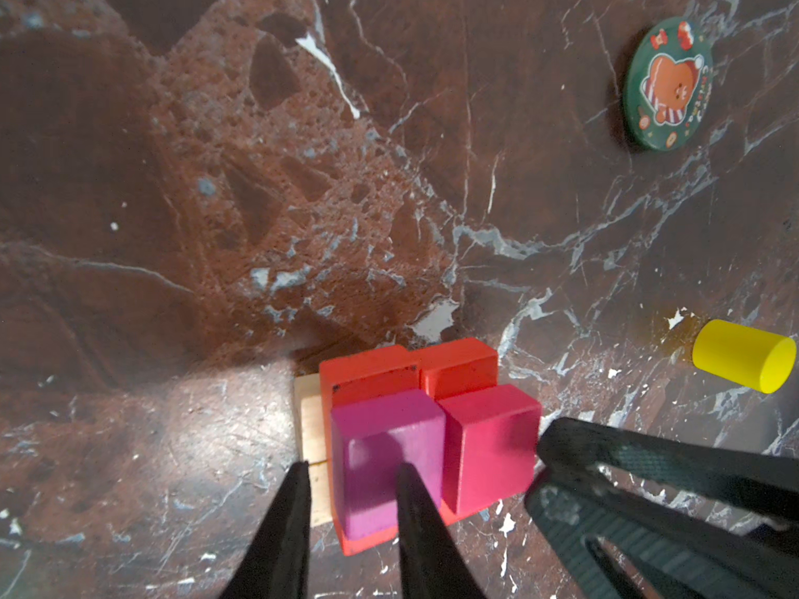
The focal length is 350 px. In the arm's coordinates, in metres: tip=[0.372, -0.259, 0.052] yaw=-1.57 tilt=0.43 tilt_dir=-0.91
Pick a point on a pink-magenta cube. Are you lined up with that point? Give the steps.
Pink-magenta cube: at (488, 439)
Going straight down, the gripper lands at: (354, 488)
Offset right in the picture: about 0.040 m
Offset up in the picture: about 0.007 m
Picture right, in the arm's axes = (cos(yaw), sin(yaw)) = (cos(-1.57), sin(-1.57)) = (0.001, -1.000)
Picture up, in the arm's axes = (-sin(yaw), cos(yaw)) = (1.000, 0.001)
Move = offset right * picture right + offset up * picture up = 0.040 * (0.001, -1.000) + 0.007 * (1.000, 0.001) = (0.007, -0.040) m
Target = tip + move = (0.372, -0.259) + (0.007, -0.040) = (0.379, -0.299) m
Length of the move = sqrt(0.007^2 + (-0.040)^2) = 0.041 m
Lined up (within 0.02 m)? 0.041 >= 0.02, so no
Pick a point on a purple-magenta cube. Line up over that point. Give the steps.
Purple-magenta cube: at (385, 434)
Going straight down, the gripper lands at: (354, 488)
Offset right in the picture: about 0.007 m
Offset up in the picture: about 0.015 m
Picture right, in the arm's axes = (cos(yaw), sin(yaw)) = (cos(-1.57), sin(-1.57)) = (0.001, -1.000)
Picture up, in the arm's axes = (-sin(yaw), cos(yaw)) = (1.000, 0.001)
Move = offset right * picture right + offset up * picture up = 0.007 * (0.001, -1.000) + 0.015 * (1.000, 0.001) = (0.015, -0.007) m
Target = tip + move = (0.372, -0.259) + (0.015, -0.007) = (0.387, -0.266) m
Length of the move = sqrt(0.015^2 + (-0.007)^2) = 0.017 m
Lined up before the move (within 0.02 m)? 0.017 < 0.02, so yes
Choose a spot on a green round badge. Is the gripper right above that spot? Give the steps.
Green round badge: at (669, 85)
Going straight down, the gripper lands at: (354, 488)
Offset right in the picture: about 0.151 m
Offset up in the picture: about 0.116 m
Picture right, in the arm's axes = (cos(yaw), sin(yaw)) = (cos(-1.57), sin(-1.57)) = (0.001, -1.000)
Picture up, in the arm's axes = (-sin(yaw), cos(yaw)) = (1.000, 0.001)
Move = offset right * picture right + offset up * picture up = 0.151 * (0.001, -1.000) + 0.116 * (1.000, 0.001) = (0.116, -0.151) m
Target = tip + move = (0.372, -0.259) + (0.116, -0.151) = (0.488, -0.410) m
Length of the move = sqrt(0.116^2 + (-0.151)^2) = 0.190 m
Lined up (within 0.02 m)? 0.190 >= 0.02, so no
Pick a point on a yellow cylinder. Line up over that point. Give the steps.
Yellow cylinder: at (741, 361)
Going straight down, the gripper lands at: (354, 488)
Offset right in the picture: about 0.229 m
Offset up in the picture: about -0.007 m (measured parallel to the ground, though from here the point appears above the landing spot)
Picture right, in the arm's axes = (cos(yaw), sin(yaw)) = (cos(-1.57), sin(-1.57)) = (0.001, -1.000)
Picture up, in the arm's axes = (-sin(yaw), cos(yaw)) = (1.000, 0.001)
Move = offset right * picture right + offset up * picture up = 0.229 * (0.001, -1.000) + (-0.007) * (1.000, 0.001) = (-0.007, -0.229) m
Target = tip + move = (0.372, -0.259) + (-0.007, -0.229) = (0.365, -0.488) m
Length of the move = sqrt((-0.007)^2 + (-0.229)^2) = 0.229 m
Lined up before the move (within 0.02 m)? 0.229 >= 0.02, so no
